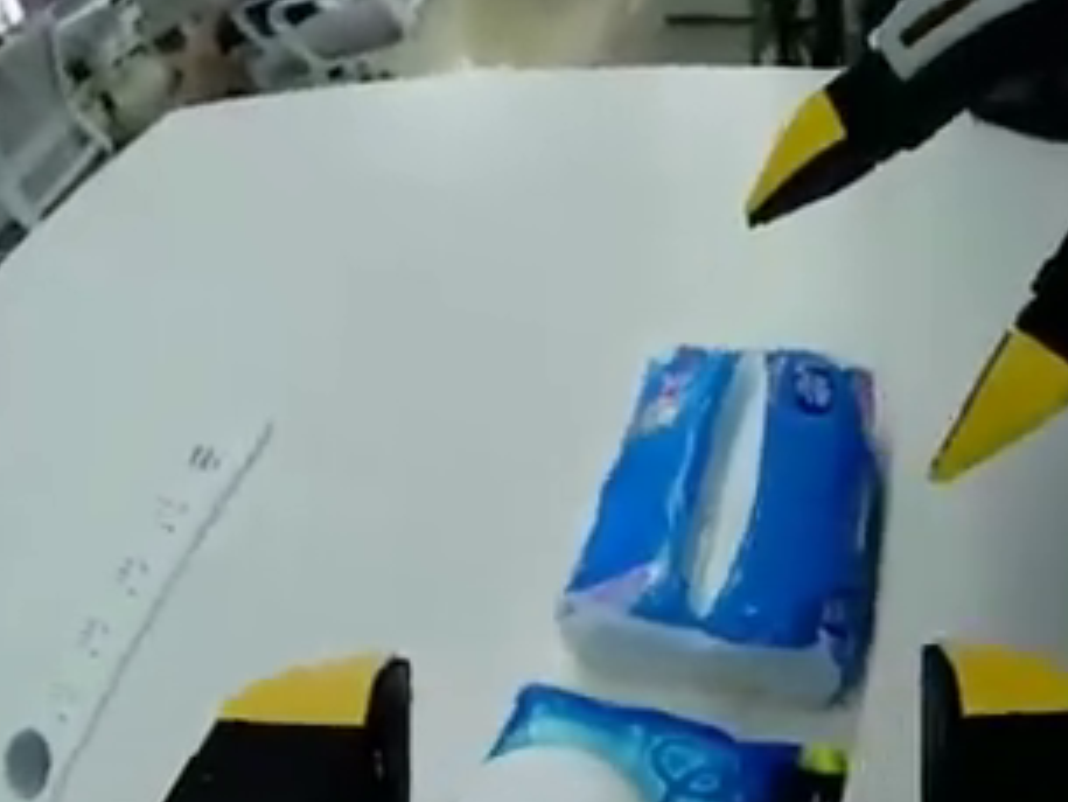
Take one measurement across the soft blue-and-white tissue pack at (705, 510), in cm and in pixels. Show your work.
Actual span ≈ 10.3 cm
Edges: (599, 493), (875, 538)
Span in pixels = √((875 − 599)² + (538 − 493)²) = 280 px
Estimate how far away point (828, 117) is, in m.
0.20
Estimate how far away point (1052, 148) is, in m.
0.48
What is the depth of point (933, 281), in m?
0.40
